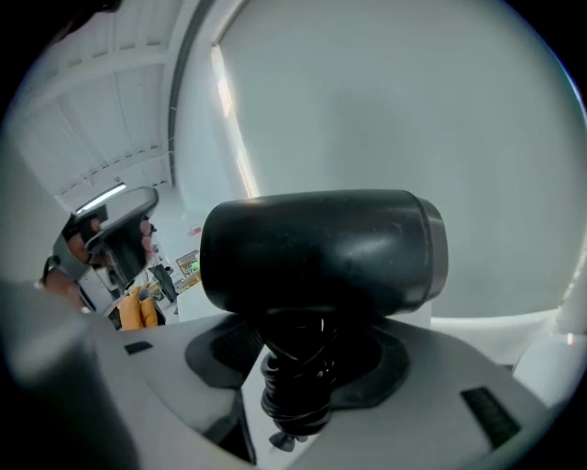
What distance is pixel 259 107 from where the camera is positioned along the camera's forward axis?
1.853ft

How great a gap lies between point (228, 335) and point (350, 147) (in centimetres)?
55.5

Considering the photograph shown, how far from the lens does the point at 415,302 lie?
0.205 feet

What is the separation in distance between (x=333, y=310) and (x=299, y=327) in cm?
3.3

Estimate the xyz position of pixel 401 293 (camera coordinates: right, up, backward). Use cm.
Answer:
(5.7, -3.1, -6.0)

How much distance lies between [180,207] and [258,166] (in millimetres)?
4027

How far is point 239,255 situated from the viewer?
0.07m

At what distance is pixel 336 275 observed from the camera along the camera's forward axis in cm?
6.2

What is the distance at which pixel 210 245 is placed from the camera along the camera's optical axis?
71 mm

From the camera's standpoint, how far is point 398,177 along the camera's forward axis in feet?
1.19

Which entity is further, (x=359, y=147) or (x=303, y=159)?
(x=303, y=159)

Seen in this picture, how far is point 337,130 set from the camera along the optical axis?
0.42 metres

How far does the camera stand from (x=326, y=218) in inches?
2.53

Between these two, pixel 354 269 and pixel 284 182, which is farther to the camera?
pixel 284 182

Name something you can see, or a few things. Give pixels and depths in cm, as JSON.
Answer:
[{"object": "black hair dryer", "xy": [322, 248], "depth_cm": 6.2}]

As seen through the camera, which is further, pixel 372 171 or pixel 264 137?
pixel 264 137

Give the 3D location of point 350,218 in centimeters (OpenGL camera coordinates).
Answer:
(2.7, 0.8, -6.3)
